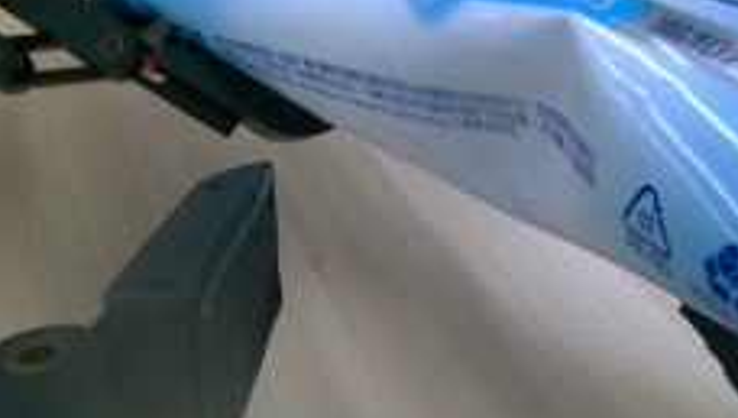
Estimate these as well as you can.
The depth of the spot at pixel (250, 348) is 9.5 cm.
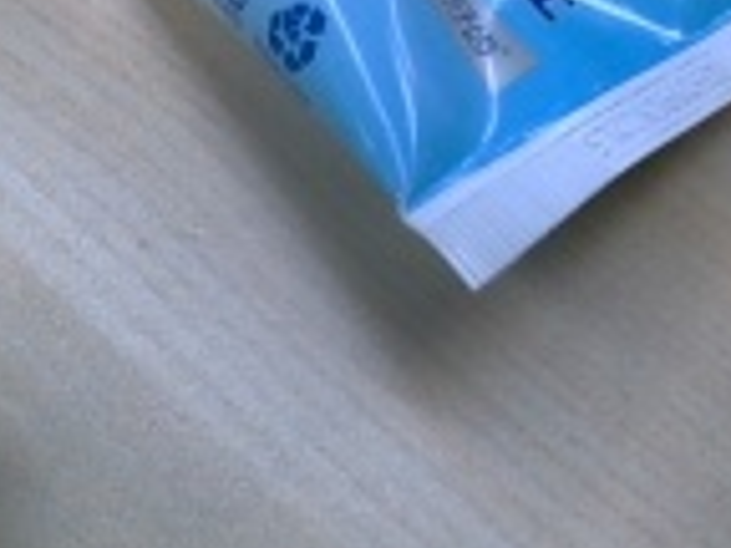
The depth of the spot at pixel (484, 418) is 10.5 cm.
